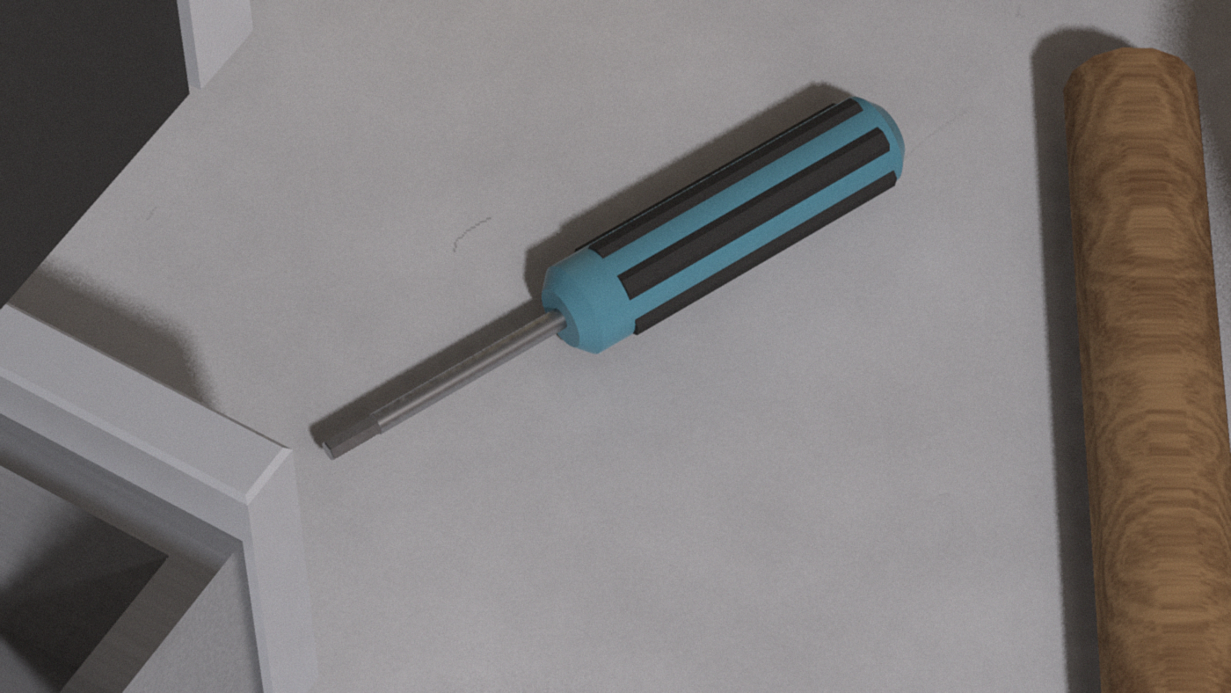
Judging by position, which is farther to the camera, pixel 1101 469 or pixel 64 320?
pixel 64 320

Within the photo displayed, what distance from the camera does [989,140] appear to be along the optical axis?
70.8cm

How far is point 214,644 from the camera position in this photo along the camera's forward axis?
583 mm

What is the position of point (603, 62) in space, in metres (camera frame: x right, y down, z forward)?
(-0.002, -0.054, 0.719)

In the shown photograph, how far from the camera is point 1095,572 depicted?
63.4cm

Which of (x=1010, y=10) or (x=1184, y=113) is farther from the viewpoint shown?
(x=1010, y=10)

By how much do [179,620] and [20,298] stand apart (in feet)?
0.445

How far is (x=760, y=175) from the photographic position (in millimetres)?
679

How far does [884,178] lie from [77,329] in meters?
0.150

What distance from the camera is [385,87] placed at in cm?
71.5

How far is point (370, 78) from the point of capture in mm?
716

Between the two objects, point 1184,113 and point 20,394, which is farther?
point 1184,113

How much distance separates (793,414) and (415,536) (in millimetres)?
72

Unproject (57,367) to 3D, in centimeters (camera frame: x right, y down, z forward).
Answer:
(-8.6, 0.3, 57.9)

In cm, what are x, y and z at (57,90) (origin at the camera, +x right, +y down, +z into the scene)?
(-6.8, -3.1, 45.9)

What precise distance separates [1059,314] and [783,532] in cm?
7.0

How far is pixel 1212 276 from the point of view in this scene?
2.181ft

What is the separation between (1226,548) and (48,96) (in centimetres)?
25.0

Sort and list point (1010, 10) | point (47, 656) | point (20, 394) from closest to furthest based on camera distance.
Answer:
1. point (20, 394)
2. point (47, 656)
3. point (1010, 10)

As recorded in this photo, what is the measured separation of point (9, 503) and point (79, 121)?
0.138 m

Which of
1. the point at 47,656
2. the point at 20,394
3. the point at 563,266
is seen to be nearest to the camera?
the point at 20,394

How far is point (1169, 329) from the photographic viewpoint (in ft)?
2.133

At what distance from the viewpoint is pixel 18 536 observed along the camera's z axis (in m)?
0.599
